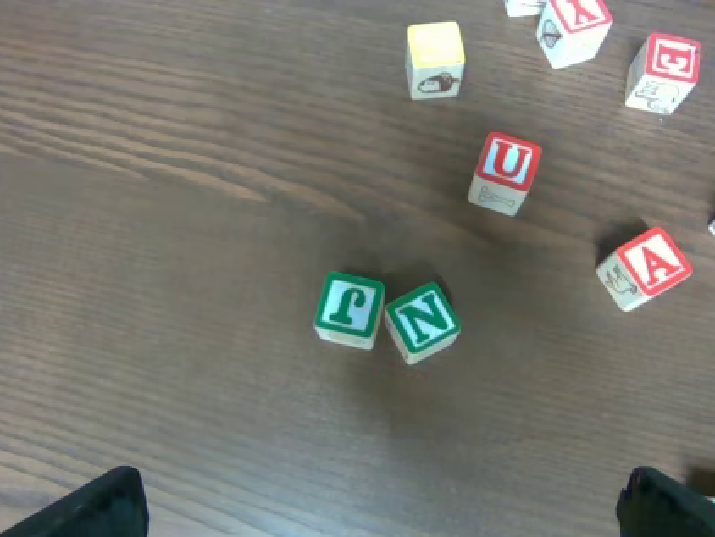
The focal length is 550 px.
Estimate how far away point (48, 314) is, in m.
0.31
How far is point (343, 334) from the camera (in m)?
0.28
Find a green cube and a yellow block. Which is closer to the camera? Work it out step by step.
Green cube: pixel (421, 321), depth ≈ 27.3 cm
Yellow block: pixel (436, 48), depth ≈ 31.6 cm
Comparison: 27.3 < 31.6
Answer: green cube
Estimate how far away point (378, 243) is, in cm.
31.6
